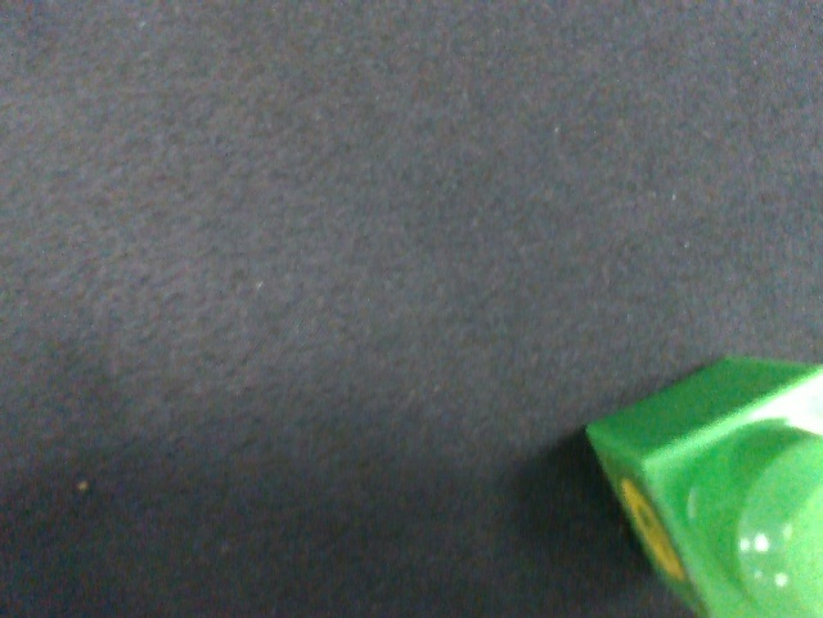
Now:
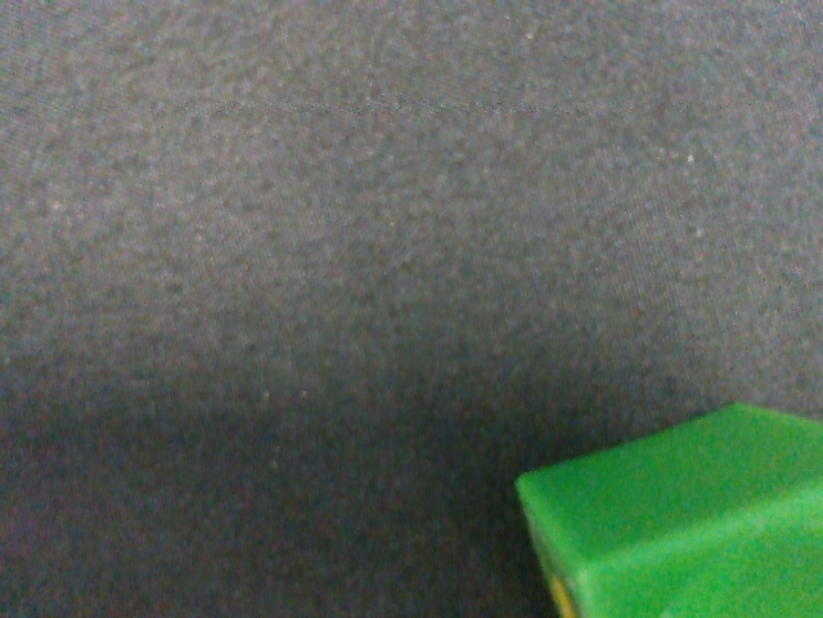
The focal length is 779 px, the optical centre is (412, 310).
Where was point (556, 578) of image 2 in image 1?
[624, 479]
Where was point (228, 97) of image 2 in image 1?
[361, 197]
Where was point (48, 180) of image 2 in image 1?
[250, 269]
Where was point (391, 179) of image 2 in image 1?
[476, 237]
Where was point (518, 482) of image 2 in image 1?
[588, 427]
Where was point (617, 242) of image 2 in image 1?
[632, 259]
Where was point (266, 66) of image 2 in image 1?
[384, 173]
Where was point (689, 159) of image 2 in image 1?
[673, 196]
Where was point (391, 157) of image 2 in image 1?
[475, 223]
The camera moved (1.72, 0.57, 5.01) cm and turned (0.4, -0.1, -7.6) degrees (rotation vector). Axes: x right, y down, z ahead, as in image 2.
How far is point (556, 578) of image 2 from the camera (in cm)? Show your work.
In image 1: (624, 479)
Lens distortion: small
With the camera's turn undone = (624, 479) rotated by (-0.4, 0.1, 7.6) degrees = (601, 511)
Parallax in y = 511 - 578 = -67 px
Pixels from centre = 511 - 310 = 201 px
Depth = (focal length × move down - pixels from centre × move ahead) / parallax = (779 × 0.57 - 201 × 5.01) / (-67) = (444.03 - 1007.01) / (-67) = -562.98 / (-67) = 8.4 cm
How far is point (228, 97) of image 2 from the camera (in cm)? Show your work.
In image 1: (361, 197)
Lens distortion: small
With the camera's turn undone = (361, 197) rotated by (-0.4, 0.1, 7.6) degrees = (377, 197)
Parallax in x = 377 - 228 = 149 px
Pixels from centre = 377 - 412 = -35 px
Depth = (focal length × move right - pixels from centre × move ahead) / parallax = (779 × 1.72 - (-35) × 5.01) / 149 = (1339.88 - (-175.35)) / 149 = 1515.23 / 149 = 10.2 cm
